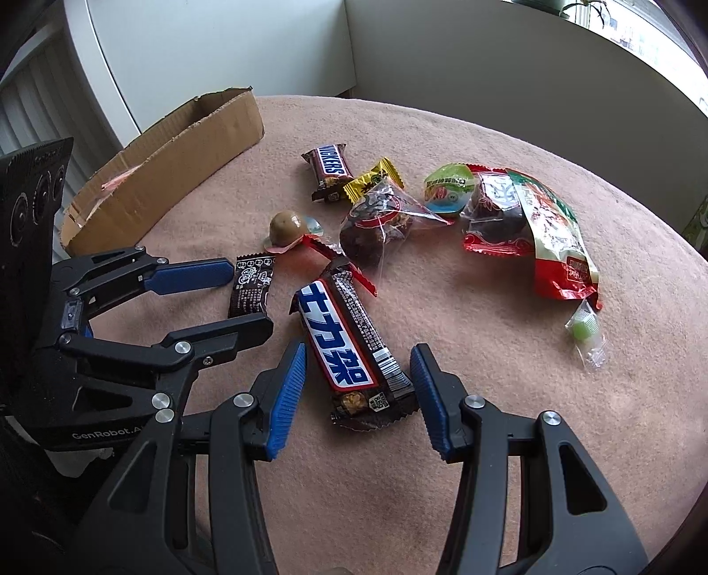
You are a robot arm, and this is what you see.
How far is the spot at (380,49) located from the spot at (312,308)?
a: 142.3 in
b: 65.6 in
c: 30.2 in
c: 30.2 in
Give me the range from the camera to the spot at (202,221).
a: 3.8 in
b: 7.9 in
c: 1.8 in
b: 7.9 in
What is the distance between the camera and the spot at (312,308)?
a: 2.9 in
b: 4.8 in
b: 4.8 in
